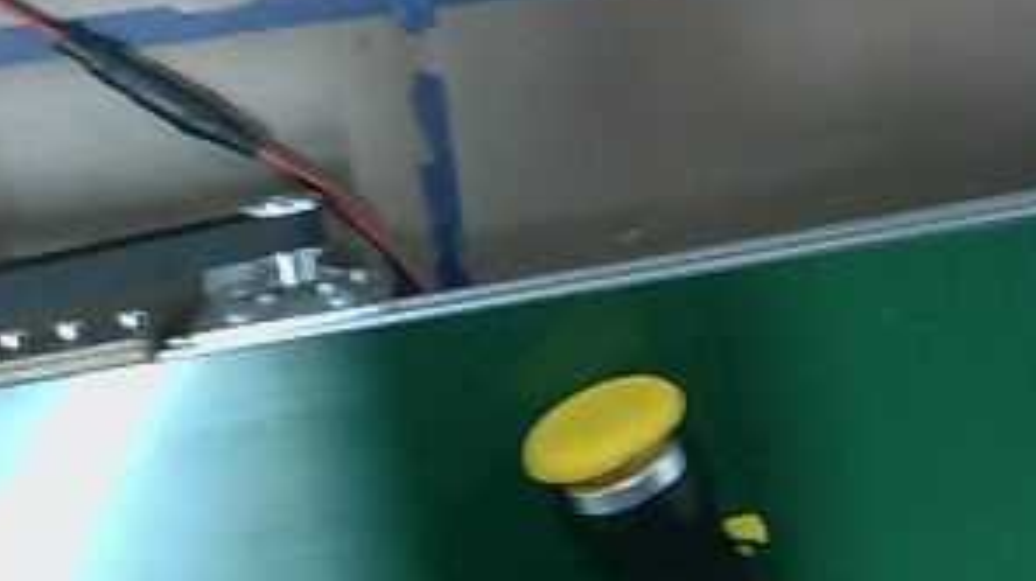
Quick check: the yellow-capped button near <607, 428> wider than 2in?
a. Yes
b. No
Answer:
b
How long does the yellow-capped button near <607, 428> measure from end to end?
a. 1.6in
b. 3.0in
Answer:
a
